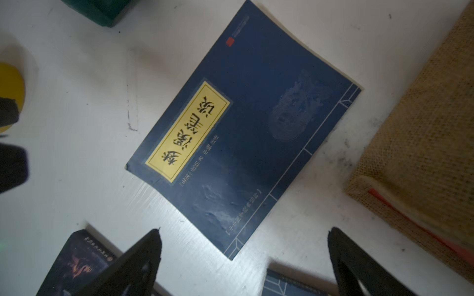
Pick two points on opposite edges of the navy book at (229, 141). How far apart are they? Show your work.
Real size ~ 19.4 cm
Edges: (178, 210), (304, 44)
Size in the image = sqrt((304 - 178)**2 + (210 - 44)**2) = 208 px
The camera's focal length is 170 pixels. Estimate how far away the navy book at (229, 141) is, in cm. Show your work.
Distance from the camera = focal length * real size / size in the image = 170 * 19.4 / 208 = 15.9 cm
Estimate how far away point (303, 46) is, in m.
0.17
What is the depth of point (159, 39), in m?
0.19
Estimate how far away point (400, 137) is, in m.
0.12
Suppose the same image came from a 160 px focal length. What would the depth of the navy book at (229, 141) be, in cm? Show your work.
Distance from the camera = focal length * real size / size in the image = 160 * 19.4 / 208 = 14.9 cm
